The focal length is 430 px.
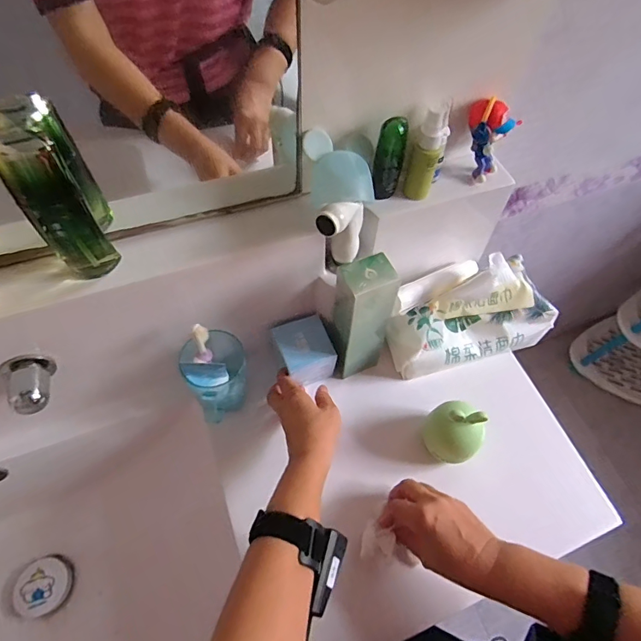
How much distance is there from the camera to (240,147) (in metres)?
0.767

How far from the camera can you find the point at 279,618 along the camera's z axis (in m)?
0.324

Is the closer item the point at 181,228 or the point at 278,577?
the point at 278,577

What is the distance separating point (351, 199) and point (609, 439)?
1.512 meters

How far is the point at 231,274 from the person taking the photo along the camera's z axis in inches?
19.04

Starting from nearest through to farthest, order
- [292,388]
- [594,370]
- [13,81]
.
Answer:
1. [292,388]
2. [594,370]
3. [13,81]

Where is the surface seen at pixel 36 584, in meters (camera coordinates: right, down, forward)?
(-0.347, 0.321, 0.555)

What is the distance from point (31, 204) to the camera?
33.9 cm

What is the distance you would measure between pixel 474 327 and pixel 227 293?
31.4 cm

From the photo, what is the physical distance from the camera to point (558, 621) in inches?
14.47

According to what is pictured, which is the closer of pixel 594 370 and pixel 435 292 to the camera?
pixel 435 292

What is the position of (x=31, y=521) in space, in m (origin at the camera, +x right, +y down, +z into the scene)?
(-0.366, 0.254, 0.573)

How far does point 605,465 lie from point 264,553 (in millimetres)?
1542

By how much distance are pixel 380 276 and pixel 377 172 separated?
11.5cm

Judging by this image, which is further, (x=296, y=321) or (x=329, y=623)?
(x=296, y=321)

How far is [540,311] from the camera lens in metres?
0.548

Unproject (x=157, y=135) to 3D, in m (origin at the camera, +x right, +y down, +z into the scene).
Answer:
(-0.244, -0.280, 0.647)

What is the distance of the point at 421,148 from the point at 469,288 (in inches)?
6.81

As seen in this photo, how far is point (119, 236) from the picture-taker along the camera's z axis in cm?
42.0

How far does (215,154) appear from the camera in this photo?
2.127 feet

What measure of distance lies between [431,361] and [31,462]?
1.710ft

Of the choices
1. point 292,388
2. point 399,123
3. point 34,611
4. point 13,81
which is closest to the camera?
point 399,123

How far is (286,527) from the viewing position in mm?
369
